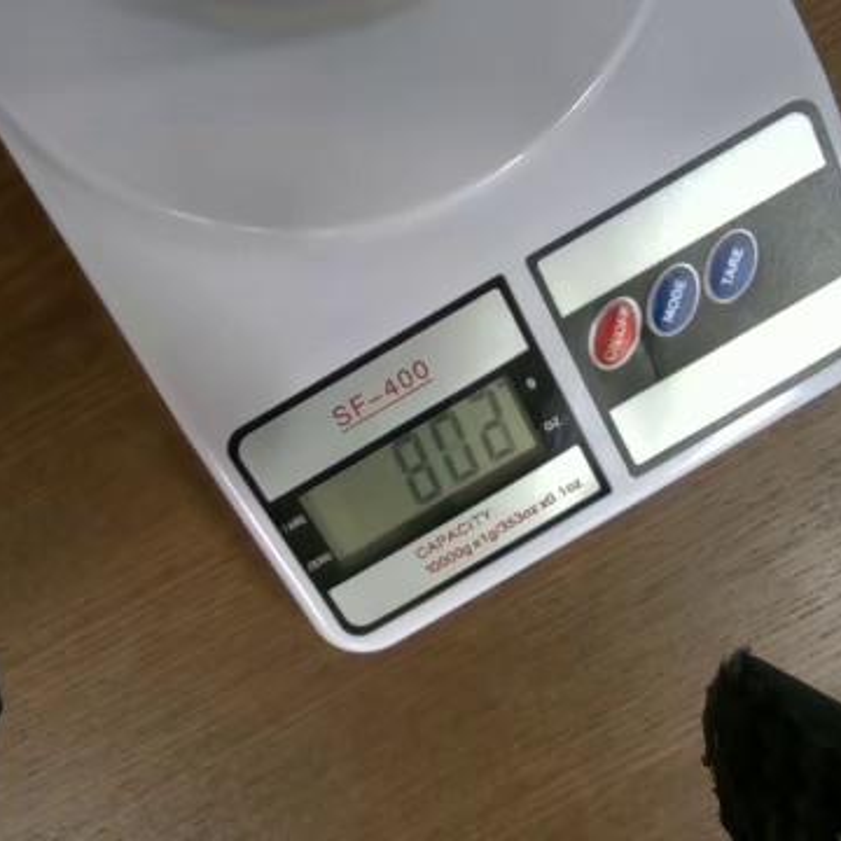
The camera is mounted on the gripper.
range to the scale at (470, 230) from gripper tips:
3.8 inches
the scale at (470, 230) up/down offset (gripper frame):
1.5 inches up
